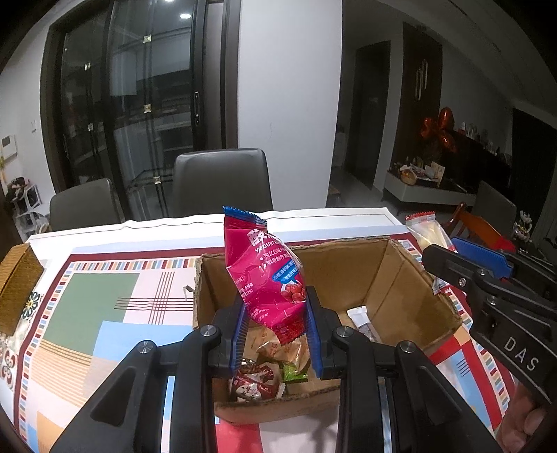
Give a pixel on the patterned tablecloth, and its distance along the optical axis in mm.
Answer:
[104, 313], 283 mm

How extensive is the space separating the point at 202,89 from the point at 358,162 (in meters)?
2.60

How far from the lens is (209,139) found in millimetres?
1204

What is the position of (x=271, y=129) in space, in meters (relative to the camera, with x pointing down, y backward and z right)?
(-0.621, -1.129, -0.025)

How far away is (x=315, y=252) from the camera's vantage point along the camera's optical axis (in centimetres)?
23.2

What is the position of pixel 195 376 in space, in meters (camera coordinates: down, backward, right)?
(0.044, -0.054, -0.025)

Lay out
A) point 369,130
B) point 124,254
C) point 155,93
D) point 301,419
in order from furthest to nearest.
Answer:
point 369,130 → point 155,93 → point 124,254 → point 301,419

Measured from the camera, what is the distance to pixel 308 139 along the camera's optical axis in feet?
3.92

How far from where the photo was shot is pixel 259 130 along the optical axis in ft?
3.69

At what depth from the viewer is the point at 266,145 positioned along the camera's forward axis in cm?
118.2

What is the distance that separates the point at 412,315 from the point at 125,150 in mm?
1673

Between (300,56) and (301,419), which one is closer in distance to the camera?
(301,419)

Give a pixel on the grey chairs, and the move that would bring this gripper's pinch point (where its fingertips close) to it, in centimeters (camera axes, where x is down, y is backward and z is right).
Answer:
(222, 181), offset (-24.5, -65.0, -20.2)

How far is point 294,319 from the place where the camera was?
0.314 feet

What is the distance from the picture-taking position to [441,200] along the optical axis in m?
2.05

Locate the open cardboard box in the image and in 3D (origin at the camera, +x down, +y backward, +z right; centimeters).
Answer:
(400,275), at (4.8, -23.4, 15.6)

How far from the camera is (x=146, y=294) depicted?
0.34 metres

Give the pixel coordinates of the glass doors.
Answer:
[139, 104]

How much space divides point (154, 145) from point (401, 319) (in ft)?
5.00

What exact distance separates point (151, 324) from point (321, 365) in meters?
0.33

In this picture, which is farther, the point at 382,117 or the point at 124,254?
the point at 382,117
